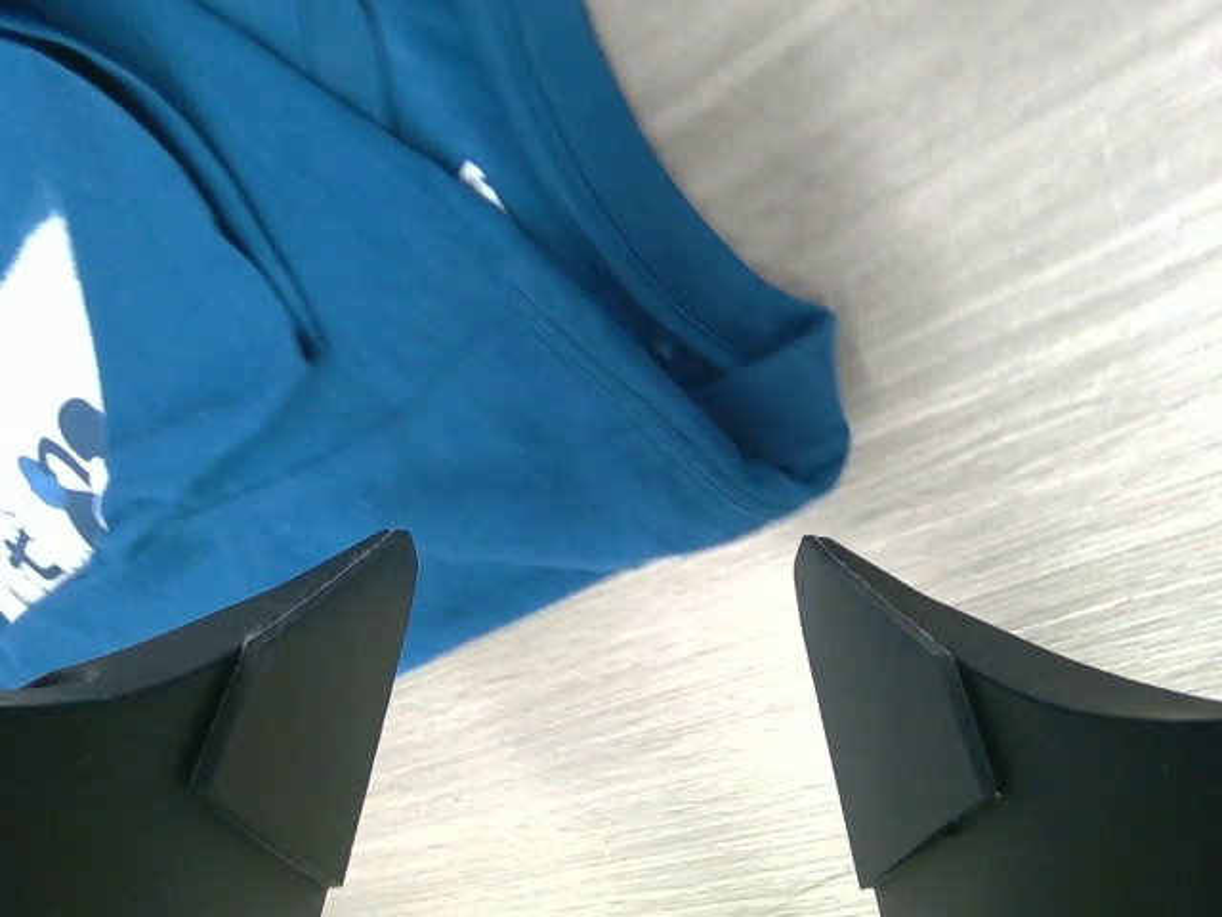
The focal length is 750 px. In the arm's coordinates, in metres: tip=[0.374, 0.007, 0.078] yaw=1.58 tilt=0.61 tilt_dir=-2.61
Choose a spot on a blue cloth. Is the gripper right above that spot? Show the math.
Blue cloth: pixel (516, 363)
Where the gripper would land: (663, 466)
Offset right in the image: about -0.044 m
Offset up in the image: about 0.021 m
Image right, in the arm's axes = (cos(yaw), sin(yaw)) = (cos(1.58), sin(1.58)) = (-0.009, 1.000)
Image up, in the arm's axes = (-sin(yaw), cos(yaw)) = (-1.000, -0.009)
Move = offset right * image right + offset up * image up = -0.044 * (-0.009, 1.000) + 0.021 * (-1.000, -0.009) = (-0.021, -0.044) m
Goal = tip + move = (0.374, 0.007) + (-0.021, -0.044) = (0.353, -0.037) m
Length of the move = sqrt((-0.021)^2 + (-0.044)^2) = 0.049 m
Lined up (within 0.02 m)? 0.049 >= 0.02, so no
